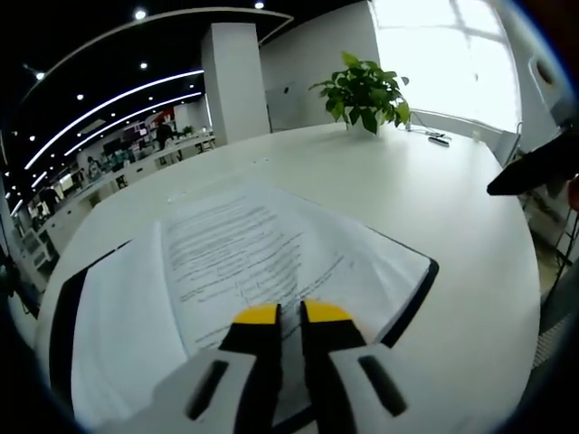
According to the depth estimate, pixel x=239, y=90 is 223.3cm from the camera.
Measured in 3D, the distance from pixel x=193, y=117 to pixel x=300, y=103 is 461.8cm.
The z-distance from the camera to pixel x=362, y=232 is 17.0cm.
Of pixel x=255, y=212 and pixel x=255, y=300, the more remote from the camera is pixel x=255, y=212.
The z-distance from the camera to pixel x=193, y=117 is 526.4cm.
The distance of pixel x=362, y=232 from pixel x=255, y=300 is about 11.2cm.
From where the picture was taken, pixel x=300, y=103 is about 274.7cm away.
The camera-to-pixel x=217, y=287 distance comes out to 13.8cm.
